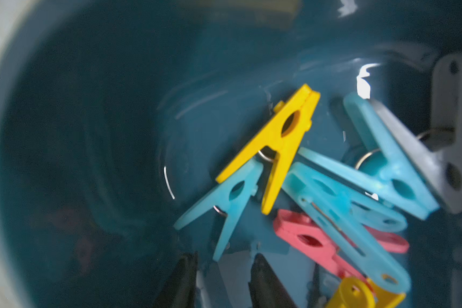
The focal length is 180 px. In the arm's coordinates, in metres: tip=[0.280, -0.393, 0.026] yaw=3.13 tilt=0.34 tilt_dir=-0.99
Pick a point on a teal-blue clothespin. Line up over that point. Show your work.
Teal-blue clothespin: at (227, 196)
Where the gripper would land: (218, 250)
Offset right in the image ≈ 0.006 m
Offset up in the image ≈ 0.032 m
Image right, in the arm's axes = (cos(yaw), sin(yaw)) = (cos(3.13), sin(3.13)) = (-1.000, 0.012)
Image up, in the arm's axes = (-sin(yaw), cos(yaw)) = (-0.012, -1.000)
Move = offset right · image right + offset up · image up = 0.006 · (-1.000, 0.012) + 0.032 · (-0.012, -1.000) = (-0.006, -0.032) m
Goal = tip + move = (0.280, -0.393) + (-0.006, -0.032) = (0.274, -0.425) m
Length of the move = √((-0.006)² + (-0.032)²) = 0.033 m
Lined up already (within 0.02 m)? 0.033 ≥ 0.02, so no
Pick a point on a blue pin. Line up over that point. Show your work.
Blue pin: at (328, 201)
Where the gripper would land: (218, 250)
Offset right in the image ≈ 0.049 m
Offset up in the image ≈ 0.035 m
Image right, in the arm's axes = (cos(yaw), sin(yaw)) = (cos(3.13), sin(3.13)) = (-1.000, 0.012)
Image up, in the arm's axes = (-sin(yaw), cos(yaw)) = (-0.012, -1.000)
Move = offset right · image right + offset up · image up = 0.049 · (-1.000, 0.012) + 0.035 · (-0.012, -1.000) = (-0.049, -0.034) m
Goal = tip + move = (0.280, -0.393) + (-0.049, -0.034) = (0.231, -0.427) m
Length of the move = √((-0.049)² + (-0.034)²) = 0.060 m
Lined up already (within 0.02 m)? 0.060 ≥ 0.02, so no
